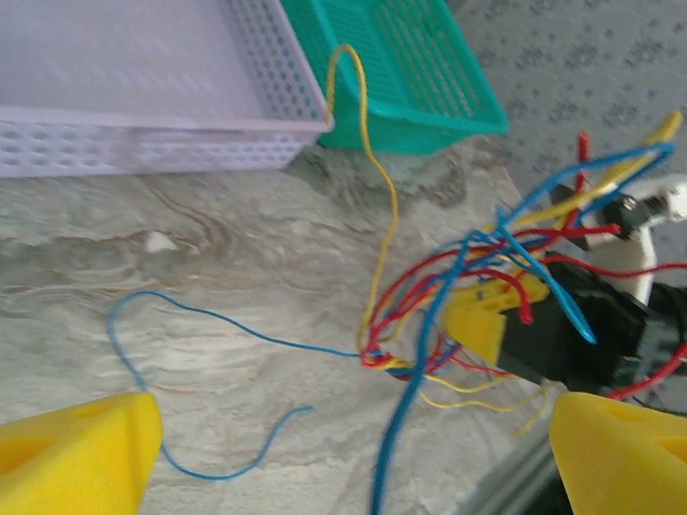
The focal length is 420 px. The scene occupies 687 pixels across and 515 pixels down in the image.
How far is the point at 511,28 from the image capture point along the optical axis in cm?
73.8

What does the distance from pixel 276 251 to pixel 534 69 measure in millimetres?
607

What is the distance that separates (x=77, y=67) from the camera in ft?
1.134

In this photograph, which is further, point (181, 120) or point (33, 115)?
point (181, 120)

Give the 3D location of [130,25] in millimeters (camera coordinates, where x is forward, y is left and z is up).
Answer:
(394, 206, 221)

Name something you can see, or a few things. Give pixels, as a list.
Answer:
- knot [403,359]
- blurred blue cable [389,440]
- loose blue cable [220,317]

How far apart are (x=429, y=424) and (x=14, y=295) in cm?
34.1

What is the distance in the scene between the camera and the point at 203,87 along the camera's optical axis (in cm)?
41.1

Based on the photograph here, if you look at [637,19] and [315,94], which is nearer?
[315,94]

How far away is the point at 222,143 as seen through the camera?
0.335 meters

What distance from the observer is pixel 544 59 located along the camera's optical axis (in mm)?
706

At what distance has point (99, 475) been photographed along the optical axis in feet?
0.241

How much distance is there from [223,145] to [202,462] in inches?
9.27

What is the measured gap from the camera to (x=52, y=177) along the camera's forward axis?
0.985ft

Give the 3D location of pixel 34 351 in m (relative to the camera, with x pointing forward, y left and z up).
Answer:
(0.253, 0.191, -0.057)

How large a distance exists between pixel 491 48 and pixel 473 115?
1.022 ft

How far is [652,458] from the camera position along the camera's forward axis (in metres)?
0.064

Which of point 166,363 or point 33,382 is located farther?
point 166,363
